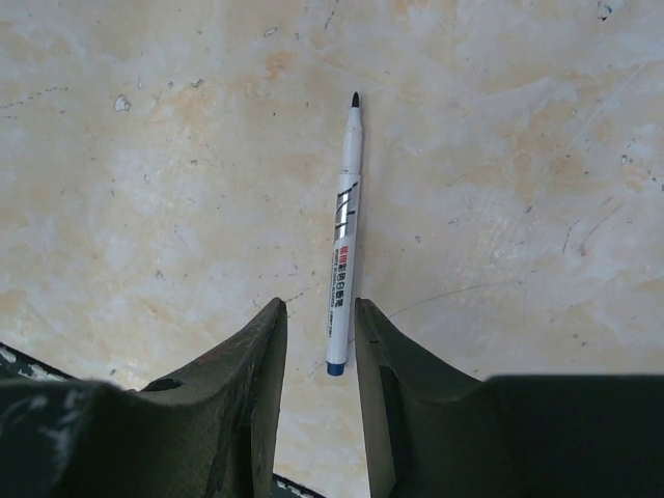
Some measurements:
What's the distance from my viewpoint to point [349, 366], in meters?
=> Its depth is about 0.211m.
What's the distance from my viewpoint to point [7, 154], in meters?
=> Its depth is about 0.223m.
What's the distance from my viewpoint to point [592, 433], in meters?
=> Its depth is about 0.032m.
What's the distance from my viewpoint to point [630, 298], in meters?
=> Its depth is about 0.180m.
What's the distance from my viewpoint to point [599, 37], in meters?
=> Its depth is about 0.164m.
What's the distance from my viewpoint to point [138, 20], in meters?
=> Its depth is about 0.196m.
